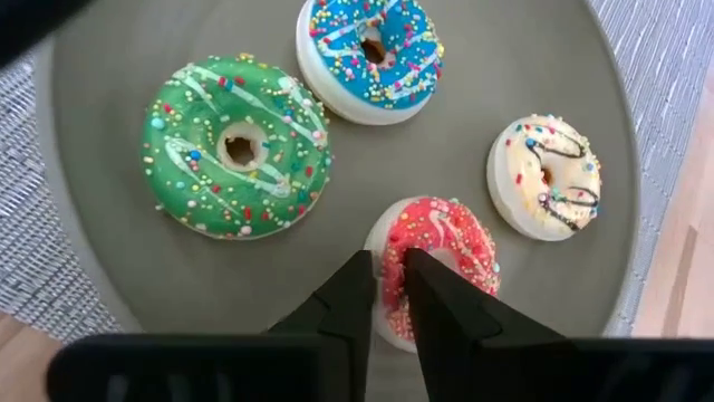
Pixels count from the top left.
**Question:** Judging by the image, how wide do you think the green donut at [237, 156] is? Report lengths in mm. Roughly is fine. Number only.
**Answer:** 46

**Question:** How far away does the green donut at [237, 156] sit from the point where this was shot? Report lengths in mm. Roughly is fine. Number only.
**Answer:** 98

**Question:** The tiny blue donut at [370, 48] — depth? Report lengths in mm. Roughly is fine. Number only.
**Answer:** 122

